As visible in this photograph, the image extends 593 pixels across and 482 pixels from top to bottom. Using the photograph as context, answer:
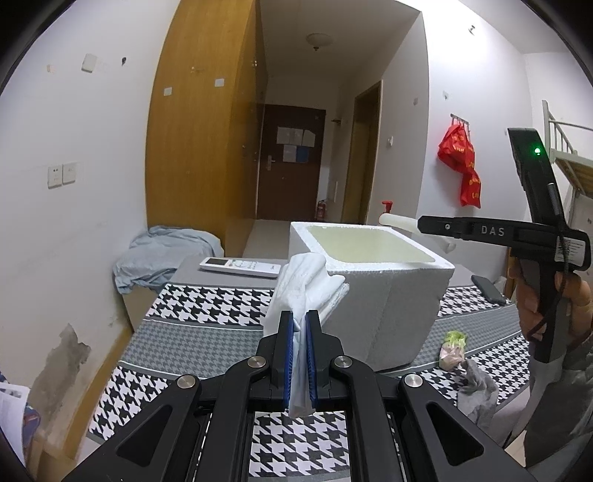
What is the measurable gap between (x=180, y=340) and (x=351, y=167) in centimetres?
286.3

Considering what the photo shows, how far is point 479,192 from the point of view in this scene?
1257mm

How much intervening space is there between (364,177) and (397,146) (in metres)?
1.00

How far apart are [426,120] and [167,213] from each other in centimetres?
187.7

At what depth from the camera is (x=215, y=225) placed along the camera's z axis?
1424 millimetres

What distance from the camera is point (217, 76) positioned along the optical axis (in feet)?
3.36

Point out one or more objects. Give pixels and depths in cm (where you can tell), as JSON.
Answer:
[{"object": "folded white cloth", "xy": [302, 286], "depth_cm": 14.1}, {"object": "crumpled grey rag", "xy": [476, 393]}, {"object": "black-and-white houndstooth cloth", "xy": [208, 308], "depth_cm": 38.6}, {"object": "white foam box", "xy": [386, 296], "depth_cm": 22.0}, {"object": "white remote control", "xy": [239, 267], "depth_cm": 51.6}]

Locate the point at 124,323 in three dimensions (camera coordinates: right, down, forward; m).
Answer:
(-1.060, 0.395, 1.056)

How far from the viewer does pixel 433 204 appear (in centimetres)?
137.8

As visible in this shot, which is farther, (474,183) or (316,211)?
(316,211)

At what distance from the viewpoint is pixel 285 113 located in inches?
130.06

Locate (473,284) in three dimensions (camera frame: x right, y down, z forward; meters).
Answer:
(0.551, 0.081, 0.561)

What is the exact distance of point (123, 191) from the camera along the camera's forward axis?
1.00 m

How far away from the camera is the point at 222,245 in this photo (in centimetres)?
148.4

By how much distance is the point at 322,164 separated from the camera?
12.166 ft

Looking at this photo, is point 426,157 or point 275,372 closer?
point 275,372

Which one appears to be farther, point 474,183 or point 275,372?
point 474,183

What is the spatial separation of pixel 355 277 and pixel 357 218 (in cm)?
288.2
